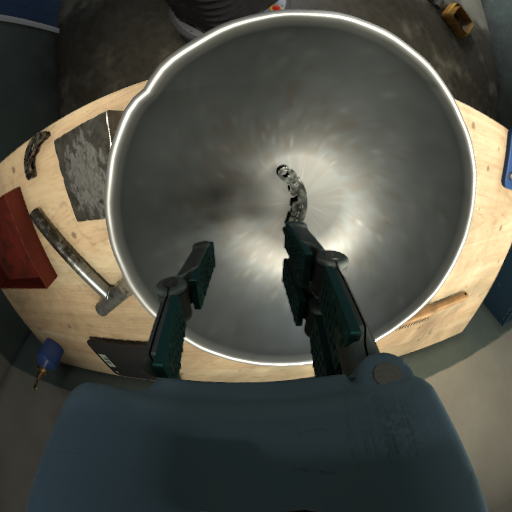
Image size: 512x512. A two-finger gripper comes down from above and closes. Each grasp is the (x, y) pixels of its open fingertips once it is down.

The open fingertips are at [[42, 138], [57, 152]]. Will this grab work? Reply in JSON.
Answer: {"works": false, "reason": "finger_hits_object"}

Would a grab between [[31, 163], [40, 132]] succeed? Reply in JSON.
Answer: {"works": false, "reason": "too_narrow"}

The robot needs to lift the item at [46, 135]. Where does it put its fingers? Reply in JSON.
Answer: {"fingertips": [[27, 141], [42, 158]]}

